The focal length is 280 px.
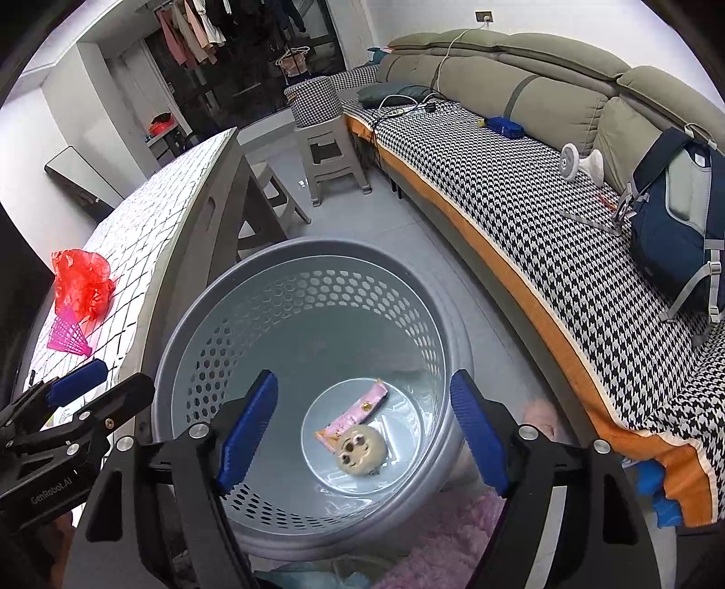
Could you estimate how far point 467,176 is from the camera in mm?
684

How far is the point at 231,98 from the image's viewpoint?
244.2 cm

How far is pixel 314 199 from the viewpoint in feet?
5.25

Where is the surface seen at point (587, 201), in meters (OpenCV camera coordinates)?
(0.637, -0.308, 0.555)

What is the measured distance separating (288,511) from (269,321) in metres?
0.21

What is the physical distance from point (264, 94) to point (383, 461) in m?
3.86

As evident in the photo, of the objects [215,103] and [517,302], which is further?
[215,103]

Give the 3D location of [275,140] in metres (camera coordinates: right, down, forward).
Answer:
(-1.055, -2.026, 2.770)

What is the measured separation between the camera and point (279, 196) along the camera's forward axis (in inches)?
51.98

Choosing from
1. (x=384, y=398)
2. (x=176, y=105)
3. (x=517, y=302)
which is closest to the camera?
(x=384, y=398)

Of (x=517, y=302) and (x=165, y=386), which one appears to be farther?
(x=517, y=302)

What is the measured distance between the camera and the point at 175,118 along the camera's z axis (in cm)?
222.8

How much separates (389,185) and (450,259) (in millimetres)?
727

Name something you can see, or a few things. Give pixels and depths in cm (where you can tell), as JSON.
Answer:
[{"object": "pink rug", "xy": [453, 534]}, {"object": "grey perforated basket", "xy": [290, 254], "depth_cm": 26.1}, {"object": "blue backpack", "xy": [679, 218]}, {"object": "pink shuttlecock", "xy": [70, 338]}, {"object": "houndstooth cover", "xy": [520, 203], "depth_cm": 58.3}, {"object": "pink wrapper", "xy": [357, 414], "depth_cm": 38.3}]

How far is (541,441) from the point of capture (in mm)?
65

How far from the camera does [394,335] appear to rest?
291 millimetres

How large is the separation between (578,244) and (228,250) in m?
0.76

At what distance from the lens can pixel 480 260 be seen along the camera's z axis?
2.501ft
